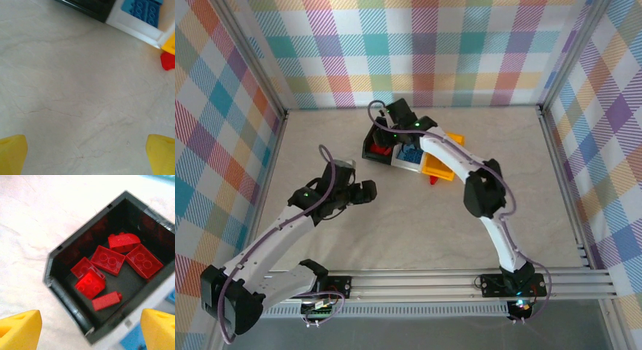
> Along the gripper's pointing direction, how far is the fingertip plane from the black bin at (65, 297)?
3.7 inches
> How far apart sideways are the gripper tips and the black bin at (65, 297), and in what direction?
Left by 1.4 inches
